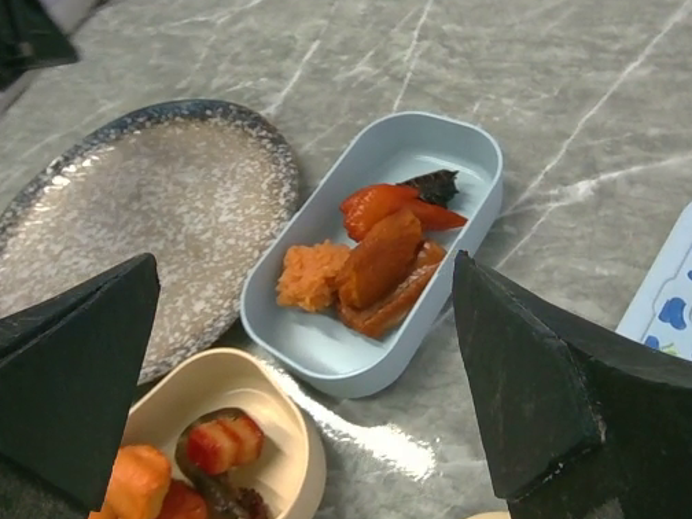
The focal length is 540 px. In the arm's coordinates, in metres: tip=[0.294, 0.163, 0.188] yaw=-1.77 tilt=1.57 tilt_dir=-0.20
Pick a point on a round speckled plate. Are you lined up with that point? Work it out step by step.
Round speckled plate: at (187, 183)
Spot straight below the gripper: (414, 449)
Offset right in the image: about -0.163 m
Offset up in the image: about 0.213 m
Image right, in the arm's axes = (cos(yaw), sin(yaw)) = (cos(-1.77), sin(-1.77)) = (-0.198, -0.980)
Image up, in the arm's axes = (-sin(yaw), cos(yaw)) = (0.980, -0.198)
Move = offset right * image right + offset up * image up = -0.163 * (-0.198, -0.980) + 0.213 * (0.980, -0.198) = (0.241, 0.118) m
Target = tip + move = (0.294, 0.163) + (0.241, 0.118) = (0.535, 0.281) m
Length of the move = sqrt(0.241^2 + 0.118^2) = 0.268 m
Lined up (within 0.02 m)? 0.268 >= 0.02, so no
